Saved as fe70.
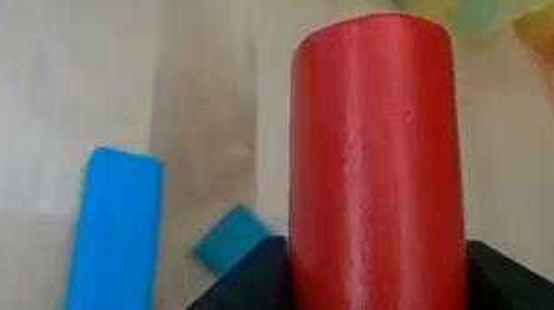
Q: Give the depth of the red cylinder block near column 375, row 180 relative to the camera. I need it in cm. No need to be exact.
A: 9
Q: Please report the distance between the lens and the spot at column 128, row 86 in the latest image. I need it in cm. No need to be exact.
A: 23
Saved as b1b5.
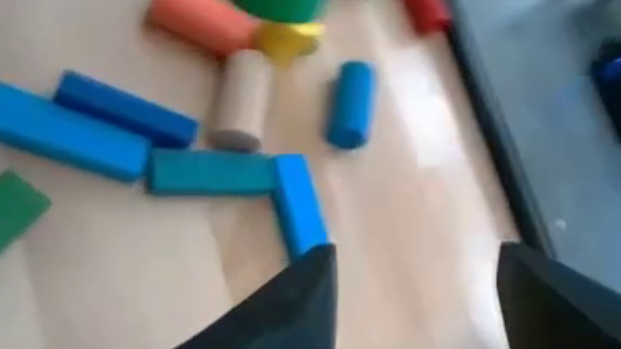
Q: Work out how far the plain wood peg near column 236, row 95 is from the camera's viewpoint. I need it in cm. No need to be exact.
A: 33
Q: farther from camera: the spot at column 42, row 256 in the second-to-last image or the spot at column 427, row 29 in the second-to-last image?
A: spot at column 42, row 256 in the second-to-last image
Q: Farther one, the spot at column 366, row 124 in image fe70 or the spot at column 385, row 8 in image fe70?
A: spot at column 385, row 8 in image fe70
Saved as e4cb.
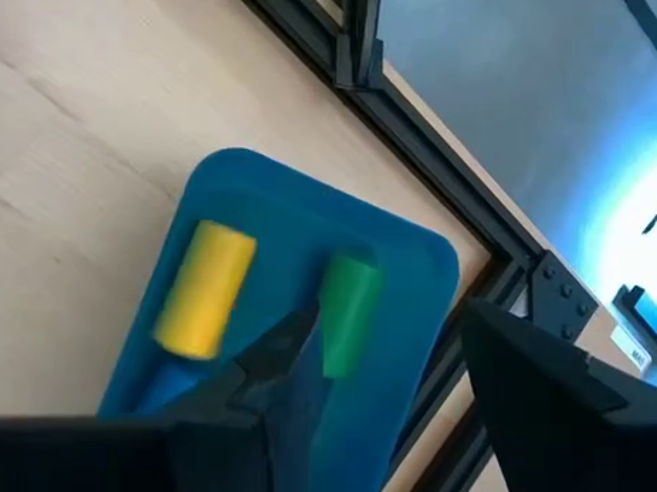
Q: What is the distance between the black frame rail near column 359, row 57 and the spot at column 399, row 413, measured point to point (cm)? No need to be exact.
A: 17
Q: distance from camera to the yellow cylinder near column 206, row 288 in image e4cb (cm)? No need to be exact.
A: 22
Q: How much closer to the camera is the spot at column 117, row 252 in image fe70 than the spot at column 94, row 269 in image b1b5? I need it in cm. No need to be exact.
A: 9
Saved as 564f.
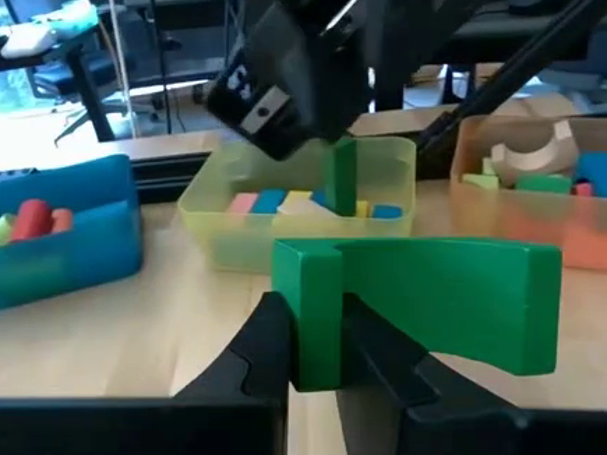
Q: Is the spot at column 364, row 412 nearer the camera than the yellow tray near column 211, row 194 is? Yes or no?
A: Yes.
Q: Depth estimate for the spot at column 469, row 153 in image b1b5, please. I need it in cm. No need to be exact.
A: 48
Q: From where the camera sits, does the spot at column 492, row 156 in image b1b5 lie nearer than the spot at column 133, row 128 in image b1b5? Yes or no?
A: No.
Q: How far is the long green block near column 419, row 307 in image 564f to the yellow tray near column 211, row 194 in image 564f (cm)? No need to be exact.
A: 32
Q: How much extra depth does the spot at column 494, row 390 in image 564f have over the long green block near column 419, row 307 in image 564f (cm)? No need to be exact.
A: 16
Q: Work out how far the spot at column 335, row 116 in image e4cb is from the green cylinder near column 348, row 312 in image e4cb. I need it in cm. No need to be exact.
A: 11
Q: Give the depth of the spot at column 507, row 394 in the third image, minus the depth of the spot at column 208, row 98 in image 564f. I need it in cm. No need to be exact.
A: -15
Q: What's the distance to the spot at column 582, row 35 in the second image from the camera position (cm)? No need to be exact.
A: 285
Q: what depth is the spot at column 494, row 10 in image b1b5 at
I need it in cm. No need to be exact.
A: 239
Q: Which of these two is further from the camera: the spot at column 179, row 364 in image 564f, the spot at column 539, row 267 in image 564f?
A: spot at column 179, row 364 in image 564f
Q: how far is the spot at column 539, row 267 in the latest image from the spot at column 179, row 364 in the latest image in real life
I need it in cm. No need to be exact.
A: 27
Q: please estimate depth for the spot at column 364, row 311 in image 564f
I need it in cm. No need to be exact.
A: 10
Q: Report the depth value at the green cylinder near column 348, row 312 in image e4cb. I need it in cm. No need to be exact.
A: 24
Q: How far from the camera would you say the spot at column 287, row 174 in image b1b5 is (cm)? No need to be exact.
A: 34
